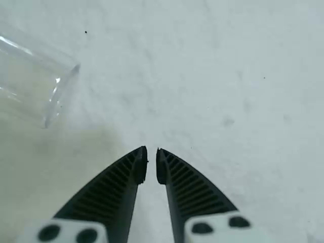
Question: Check which of point (316, 106) and point (23, 135) is farther from the camera.
Answer: point (316, 106)

Question: Need to know the nearer one: point (265, 176) or point (40, 141).
Answer: point (40, 141)

Question: Range to point (307, 109)? Round it.
Answer: about 20 cm

Question: Compute the depth of point (252, 197) in camera coordinates. Round it.
Answer: about 20 cm

Question: How far are point (265, 176) and point (307, 109) from each other? Round it.
Answer: about 7 cm

